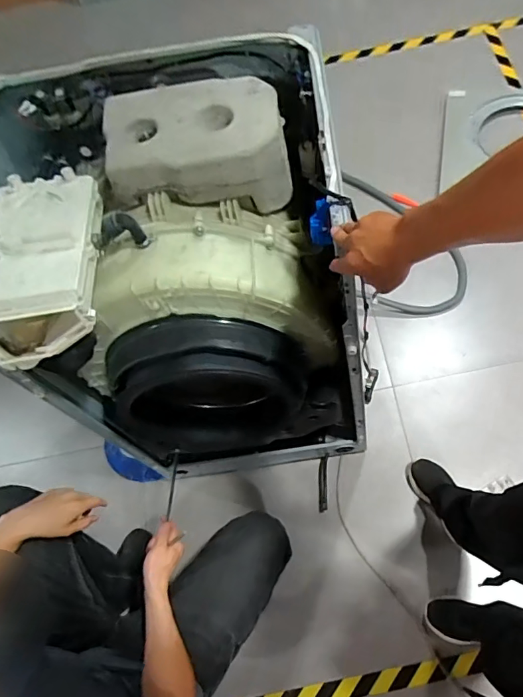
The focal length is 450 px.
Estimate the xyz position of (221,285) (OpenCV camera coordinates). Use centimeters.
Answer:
(-5.3, -8.6, 76.0)

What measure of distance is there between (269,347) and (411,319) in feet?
2.535

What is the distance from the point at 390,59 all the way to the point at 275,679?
90.86 inches

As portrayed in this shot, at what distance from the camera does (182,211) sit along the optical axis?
32.01 inches

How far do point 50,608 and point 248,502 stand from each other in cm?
56.8

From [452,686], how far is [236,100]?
4.198 feet

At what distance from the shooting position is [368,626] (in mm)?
1021

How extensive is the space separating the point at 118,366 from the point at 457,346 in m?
1.006

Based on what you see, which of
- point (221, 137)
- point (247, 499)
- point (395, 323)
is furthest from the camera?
point (395, 323)

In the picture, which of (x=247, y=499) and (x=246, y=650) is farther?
(x=247, y=499)

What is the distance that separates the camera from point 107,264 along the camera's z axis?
0.797m

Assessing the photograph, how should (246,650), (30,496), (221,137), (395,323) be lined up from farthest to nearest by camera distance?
1. (395,323)
2. (246,650)
3. (30,496)
4. (221,137)

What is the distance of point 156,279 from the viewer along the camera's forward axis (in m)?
0.758

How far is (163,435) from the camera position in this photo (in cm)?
104.3

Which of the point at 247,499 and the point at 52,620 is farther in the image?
the point at 247,499

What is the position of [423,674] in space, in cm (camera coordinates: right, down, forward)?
(38.9, 79.5, 92.0)

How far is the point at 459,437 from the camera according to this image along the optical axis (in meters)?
1.223

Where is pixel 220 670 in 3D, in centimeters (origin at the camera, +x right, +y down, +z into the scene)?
(-8.4, 63.1, 80.2)

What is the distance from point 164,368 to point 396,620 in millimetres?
846

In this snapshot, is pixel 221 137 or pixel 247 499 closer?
pixel 221 137

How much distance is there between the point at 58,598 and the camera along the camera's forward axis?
2.683 ft

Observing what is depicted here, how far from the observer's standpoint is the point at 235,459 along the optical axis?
4.067ft

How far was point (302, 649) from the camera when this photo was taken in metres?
1.027
